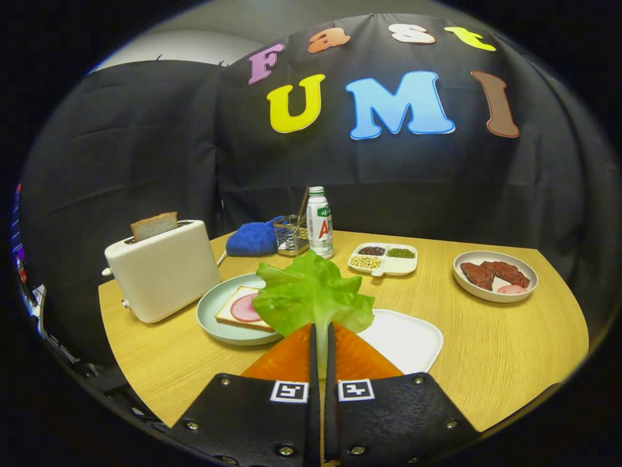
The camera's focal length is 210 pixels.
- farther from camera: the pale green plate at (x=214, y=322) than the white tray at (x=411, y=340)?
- Yes
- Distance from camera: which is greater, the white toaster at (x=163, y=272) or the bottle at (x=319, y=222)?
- The bottle
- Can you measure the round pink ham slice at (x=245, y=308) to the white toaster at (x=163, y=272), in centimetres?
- Approx. 17.3 cm
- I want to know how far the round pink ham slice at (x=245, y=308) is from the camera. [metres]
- Approx. 0.331 m
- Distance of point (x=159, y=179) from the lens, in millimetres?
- Approx. 854 mm
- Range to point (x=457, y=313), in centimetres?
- Approx. 26.7 cm
